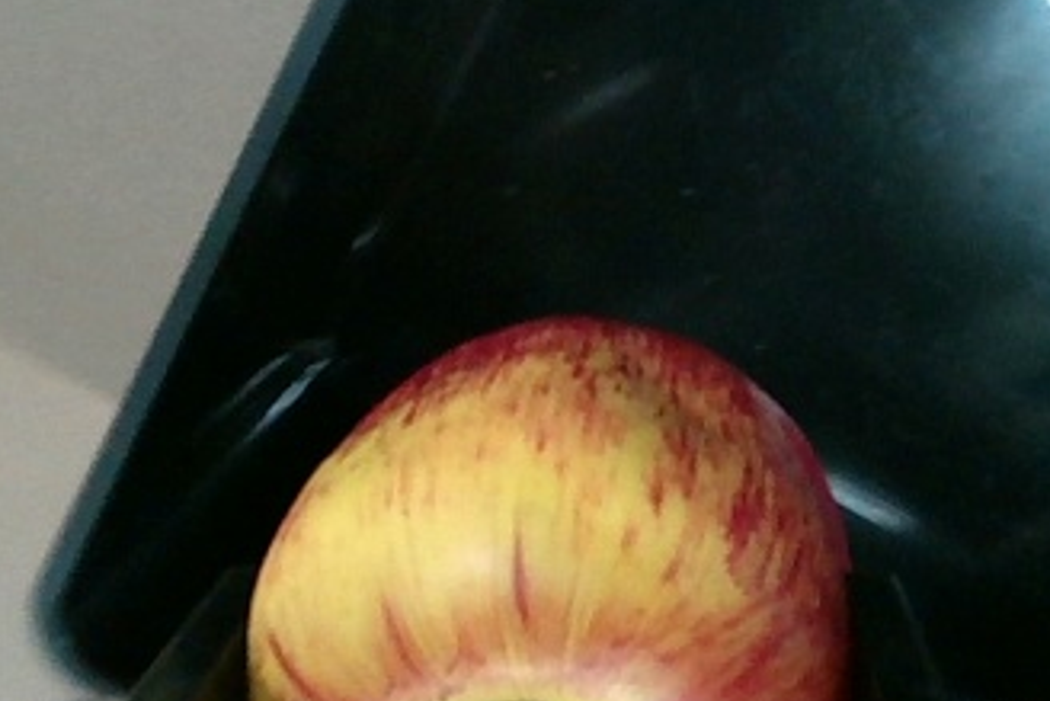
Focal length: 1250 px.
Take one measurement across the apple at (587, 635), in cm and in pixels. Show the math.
Real size ≈ 6.4 cm
Edge pixels: (248, 635), (849, 635)
Size in pixels = 849 - 248 = 601 px
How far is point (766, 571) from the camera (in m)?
0.128
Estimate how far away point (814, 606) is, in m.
0.131
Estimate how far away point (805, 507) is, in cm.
13.9
